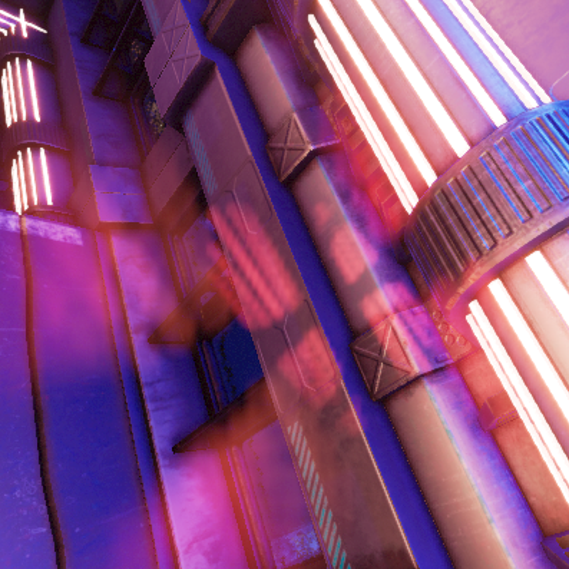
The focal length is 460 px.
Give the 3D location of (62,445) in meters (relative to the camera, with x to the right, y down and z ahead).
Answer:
(-1.78, 1.32, 3.92)

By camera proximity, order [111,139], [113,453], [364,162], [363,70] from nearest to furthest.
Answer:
[363,70], [364,162], [113,453], [111,139]

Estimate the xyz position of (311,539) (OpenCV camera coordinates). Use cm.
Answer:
(24, 213, 372)

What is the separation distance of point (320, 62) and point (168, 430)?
11.3 feet

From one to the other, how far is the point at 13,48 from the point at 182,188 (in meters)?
4.15

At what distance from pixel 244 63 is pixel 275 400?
307cm

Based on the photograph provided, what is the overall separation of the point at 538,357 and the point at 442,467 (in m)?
1.34

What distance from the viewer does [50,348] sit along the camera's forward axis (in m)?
4.34

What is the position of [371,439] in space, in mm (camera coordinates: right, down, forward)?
(517, 902, 2583)

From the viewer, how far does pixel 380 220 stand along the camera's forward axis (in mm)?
3208

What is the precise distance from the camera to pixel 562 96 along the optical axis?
196 cm

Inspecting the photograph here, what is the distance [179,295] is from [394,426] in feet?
10.6

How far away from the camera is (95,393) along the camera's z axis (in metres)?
4.37

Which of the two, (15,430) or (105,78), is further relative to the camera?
(105,78)

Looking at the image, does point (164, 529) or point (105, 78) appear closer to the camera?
point (164, 529)

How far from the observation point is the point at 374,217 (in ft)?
10.6

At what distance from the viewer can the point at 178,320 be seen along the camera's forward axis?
4.65 m

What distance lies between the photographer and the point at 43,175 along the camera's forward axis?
20.7 feet

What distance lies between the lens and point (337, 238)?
327 centimetres

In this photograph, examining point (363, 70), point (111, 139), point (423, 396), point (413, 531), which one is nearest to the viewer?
point (363, 70)

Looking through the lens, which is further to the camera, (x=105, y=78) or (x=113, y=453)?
(x=105, y=78)

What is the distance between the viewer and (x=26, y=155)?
6429mm

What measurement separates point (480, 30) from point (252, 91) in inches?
104
